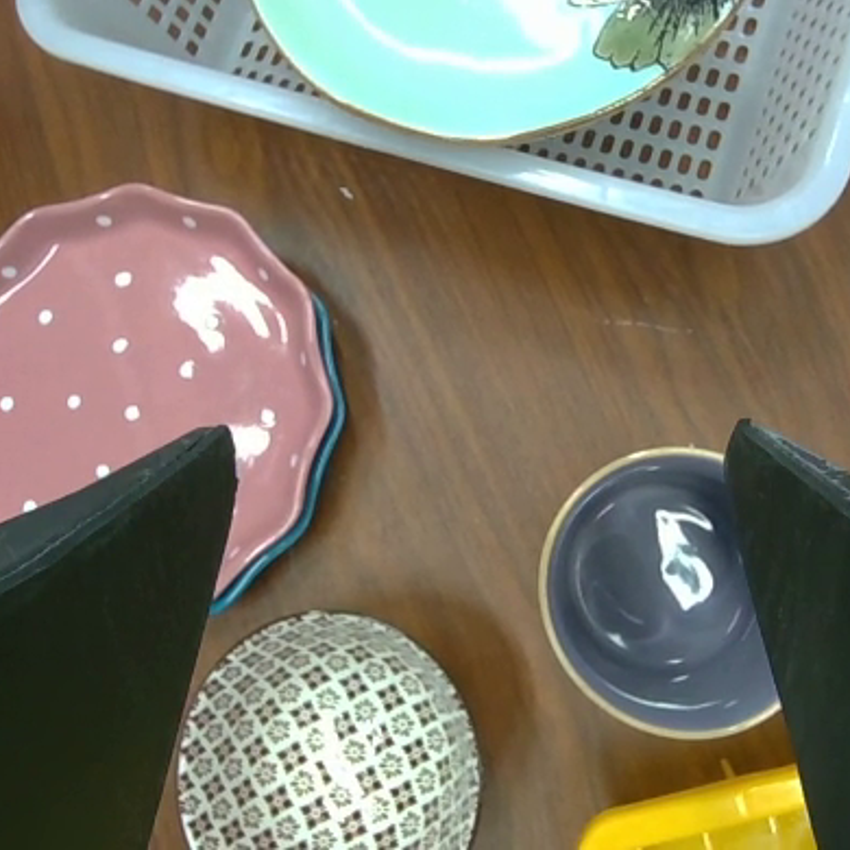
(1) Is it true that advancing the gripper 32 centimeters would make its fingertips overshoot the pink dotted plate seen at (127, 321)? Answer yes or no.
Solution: yes
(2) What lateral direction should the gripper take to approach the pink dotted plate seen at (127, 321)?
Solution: left
